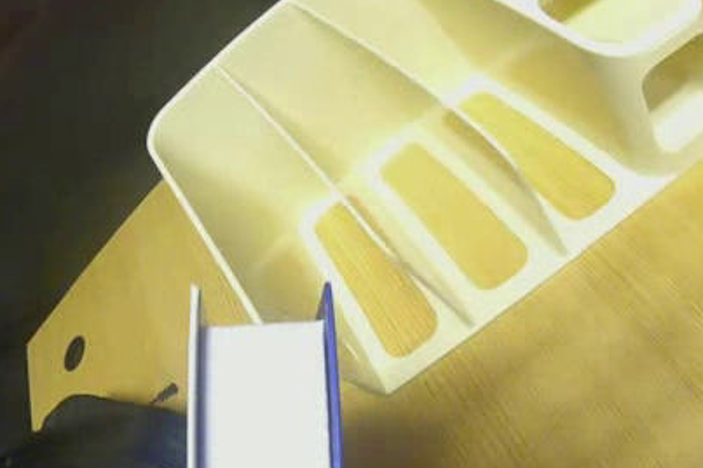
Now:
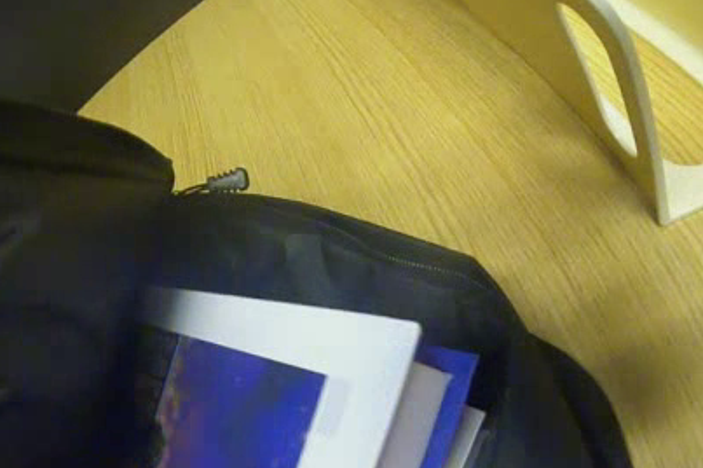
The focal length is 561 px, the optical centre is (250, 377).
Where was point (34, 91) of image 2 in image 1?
[23, 288]
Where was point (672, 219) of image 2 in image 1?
[390, 393]
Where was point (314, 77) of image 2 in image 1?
[211, 300]
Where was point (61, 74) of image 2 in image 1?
[43, 273]
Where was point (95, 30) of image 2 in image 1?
[62, 241]
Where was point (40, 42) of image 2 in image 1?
[24, 253]
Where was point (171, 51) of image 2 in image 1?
[120, 257]
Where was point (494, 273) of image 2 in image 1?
hidden
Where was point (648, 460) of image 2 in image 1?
out of view
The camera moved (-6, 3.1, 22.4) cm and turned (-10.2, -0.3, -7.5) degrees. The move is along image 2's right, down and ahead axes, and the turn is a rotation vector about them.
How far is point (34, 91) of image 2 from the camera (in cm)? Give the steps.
Same point in image 1: (23, 288)
Lens distortion: too large to triangulate
Estimated depth ≈ 51.5 cm
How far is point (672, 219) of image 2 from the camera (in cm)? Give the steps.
Same point in image 1: (390, 393)
Lens distortion: too large to triangulate
Estimated depth ≈ 16.6 cm
